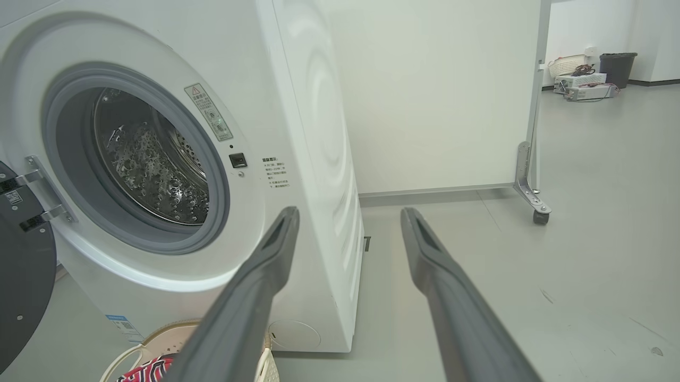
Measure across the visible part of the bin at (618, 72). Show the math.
Physical size ≈ 24.7 cm
Edge pixels: (618, 53), (618, 87)
Size in pixels = 87 - 53 = 34 px
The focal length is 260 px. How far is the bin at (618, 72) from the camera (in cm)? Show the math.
Depth = focal length × physical size / size in pixels = 260 × 24.7 / 34 = 188.9 cm
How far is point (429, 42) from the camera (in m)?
0.719
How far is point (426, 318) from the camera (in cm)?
57.1
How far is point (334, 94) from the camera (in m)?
0.549
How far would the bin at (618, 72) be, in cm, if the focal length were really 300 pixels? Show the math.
Depth = focal length × physical size / size in pixels = 300 × 24.7 / 34 = 217.9 cm
